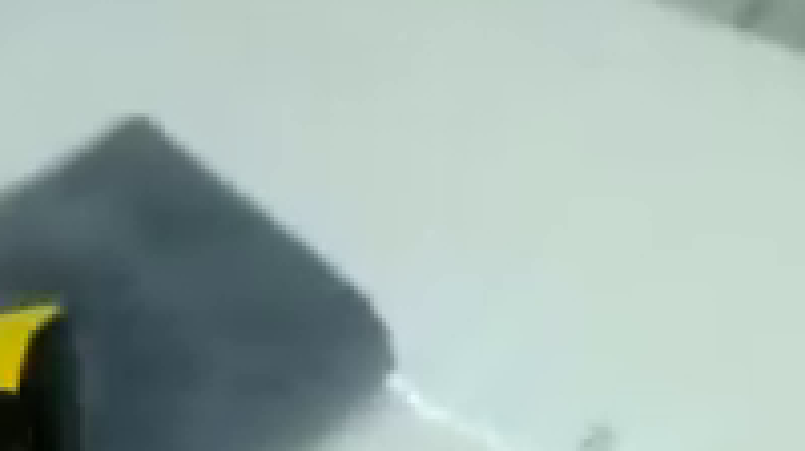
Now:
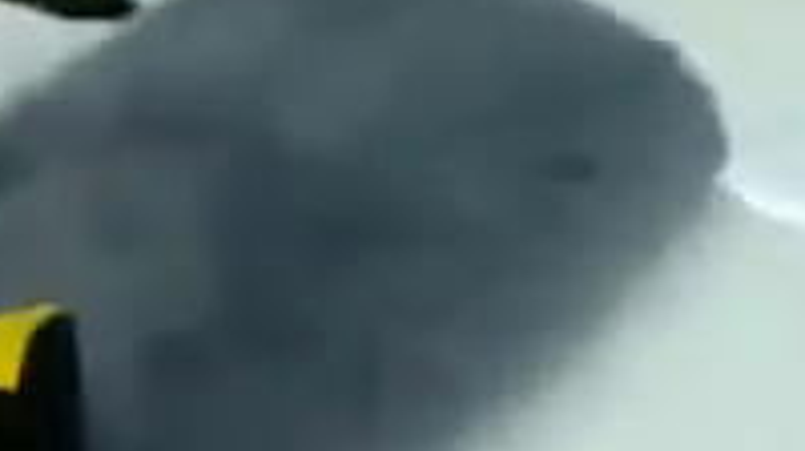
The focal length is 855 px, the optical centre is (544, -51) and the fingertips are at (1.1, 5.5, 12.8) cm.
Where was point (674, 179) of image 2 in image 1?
[348, 383]
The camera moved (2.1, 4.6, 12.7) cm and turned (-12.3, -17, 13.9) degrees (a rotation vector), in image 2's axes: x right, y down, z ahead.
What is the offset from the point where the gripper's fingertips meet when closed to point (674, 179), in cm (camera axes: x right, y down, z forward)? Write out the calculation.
Same point in image 1: (348, 383)
Lens distortion: too large to triangulate
Estimated depth ≈ 20.5 cm
Right of the camera ≈ 3.2 cm
Down from the camera ≈ 5.7 cm
From the fingertips = (right, down, depth) − fingertips = (3.2, 5.7, 20.5) − (1.1, 5.5, 12.8) = (2.1, 0.2, 7.7) cm
Between the fingers? no
